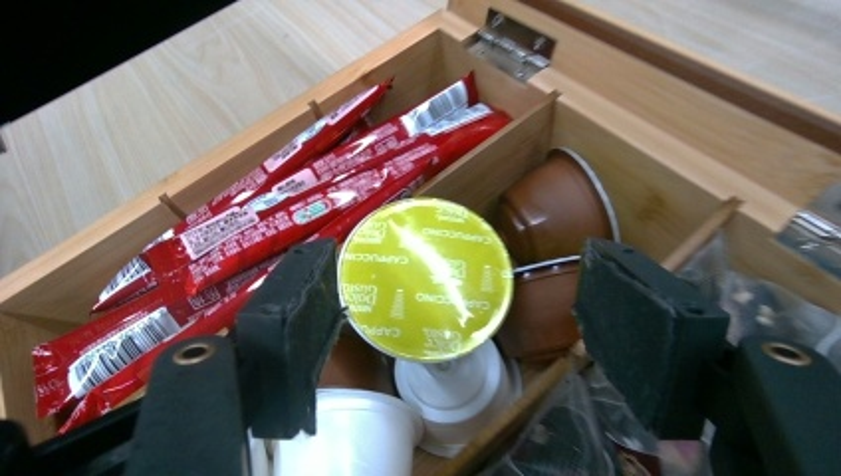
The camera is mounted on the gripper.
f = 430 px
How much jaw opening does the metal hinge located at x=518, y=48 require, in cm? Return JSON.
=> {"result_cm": 2.0}
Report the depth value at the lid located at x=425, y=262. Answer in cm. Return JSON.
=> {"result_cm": 13.1}
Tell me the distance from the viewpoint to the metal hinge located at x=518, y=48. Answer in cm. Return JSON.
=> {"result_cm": 17.8}
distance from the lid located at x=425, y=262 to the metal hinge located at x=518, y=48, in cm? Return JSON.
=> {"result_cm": 10.5}
